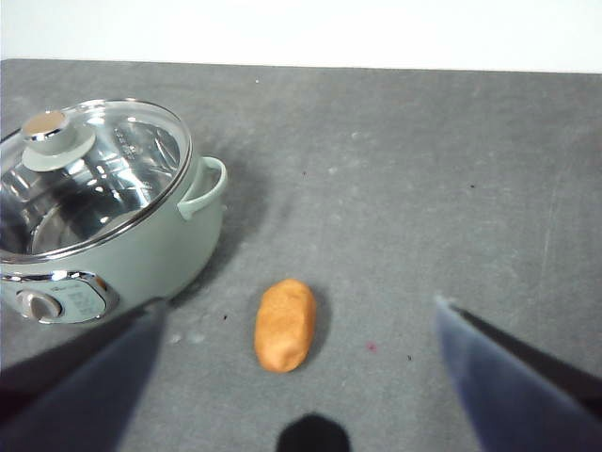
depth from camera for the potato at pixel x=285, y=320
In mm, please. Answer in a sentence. The distance from the camera to the potato at pixel x=285, y=320 is 386 millimeters.
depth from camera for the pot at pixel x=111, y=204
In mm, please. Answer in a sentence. The distance from the camera to the pot at pixel x=111, y=204 is 537 millimeters.
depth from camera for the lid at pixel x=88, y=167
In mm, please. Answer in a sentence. The distance from the camera to the lid at pixel x=88, y=167 is 508 millimeters.
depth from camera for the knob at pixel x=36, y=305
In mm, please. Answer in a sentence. The distance from the camera to the knob at pixel x=36, y=305 is 385 millimeters.
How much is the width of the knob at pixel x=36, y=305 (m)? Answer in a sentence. The knob at pixel x=36, y=305 is approximately 0.040 meters in width.
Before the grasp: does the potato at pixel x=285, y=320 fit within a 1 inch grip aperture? Nope
